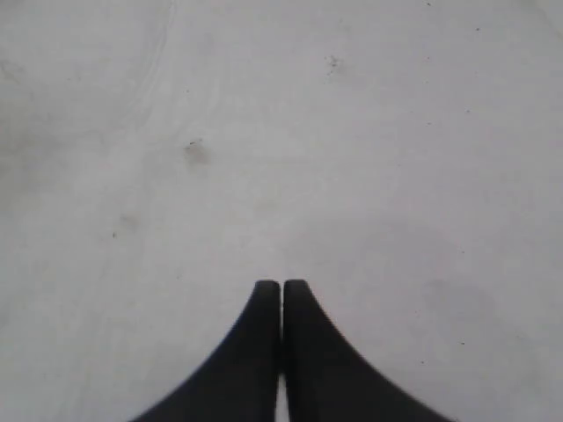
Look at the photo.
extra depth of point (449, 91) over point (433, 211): 84 mm
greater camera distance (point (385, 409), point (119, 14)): point (119, 14)
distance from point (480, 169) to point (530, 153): 50 mm
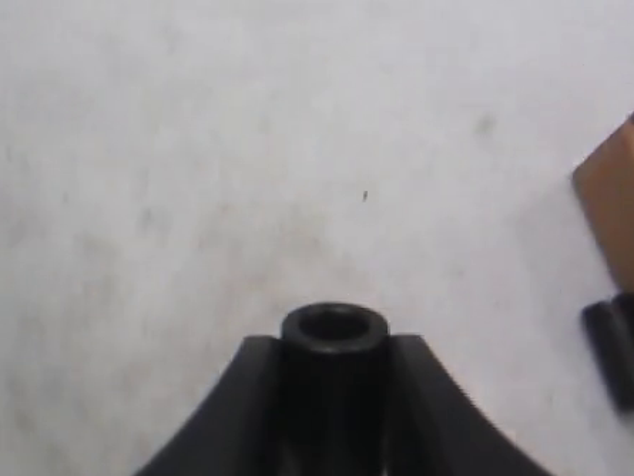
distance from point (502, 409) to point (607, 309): 46 mm
